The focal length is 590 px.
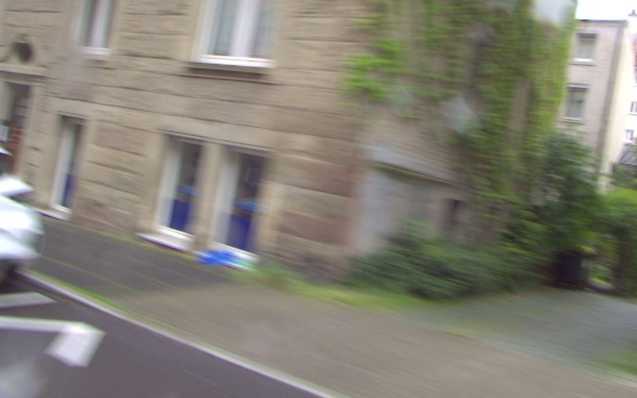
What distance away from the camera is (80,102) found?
10.7 meters

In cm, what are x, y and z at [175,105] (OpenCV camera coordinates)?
(-223, -141, 933)

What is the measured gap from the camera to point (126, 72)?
1006 cm

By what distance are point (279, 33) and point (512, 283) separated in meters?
7.73

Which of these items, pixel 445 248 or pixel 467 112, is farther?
pixel 467 112

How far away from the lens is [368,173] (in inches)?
316

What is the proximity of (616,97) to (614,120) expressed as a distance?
112cm

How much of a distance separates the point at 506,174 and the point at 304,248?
24.1 feet

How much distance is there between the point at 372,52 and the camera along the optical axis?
25.2 feet

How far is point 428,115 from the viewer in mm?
9439

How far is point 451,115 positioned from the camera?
10.2m

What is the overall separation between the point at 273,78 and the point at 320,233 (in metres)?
2.23

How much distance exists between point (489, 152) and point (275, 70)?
590 cm

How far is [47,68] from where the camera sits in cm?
1133

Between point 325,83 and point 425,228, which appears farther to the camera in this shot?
point 425,228

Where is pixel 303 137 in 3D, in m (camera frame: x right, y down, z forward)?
(-0.20, -0.79, 7.87)

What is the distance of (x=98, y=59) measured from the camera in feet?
34.0

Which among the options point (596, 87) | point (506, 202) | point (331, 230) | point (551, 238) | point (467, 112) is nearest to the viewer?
point (331, 230)

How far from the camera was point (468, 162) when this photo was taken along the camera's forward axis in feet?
36.8

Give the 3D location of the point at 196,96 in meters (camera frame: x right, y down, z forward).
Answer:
(-1.84, -1.50, 9.03)

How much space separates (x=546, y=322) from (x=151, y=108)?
7.23 m

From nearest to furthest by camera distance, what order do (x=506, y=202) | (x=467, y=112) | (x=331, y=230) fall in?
(x=331, y=230) → (x=467, y=112) → (x=506, y=202)

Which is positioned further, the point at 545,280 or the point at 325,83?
the point at 545,280
